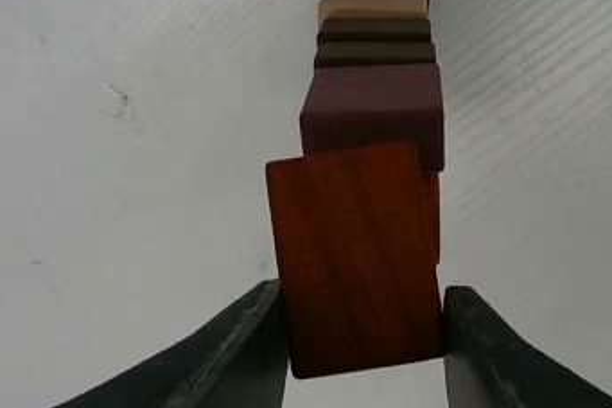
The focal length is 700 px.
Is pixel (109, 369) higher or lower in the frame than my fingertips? lower
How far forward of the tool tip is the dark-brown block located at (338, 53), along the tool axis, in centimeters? 5.9 centimeters
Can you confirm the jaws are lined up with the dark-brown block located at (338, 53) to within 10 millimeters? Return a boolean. false
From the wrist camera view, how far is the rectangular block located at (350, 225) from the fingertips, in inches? 0.8 inches
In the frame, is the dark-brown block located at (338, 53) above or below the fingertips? above
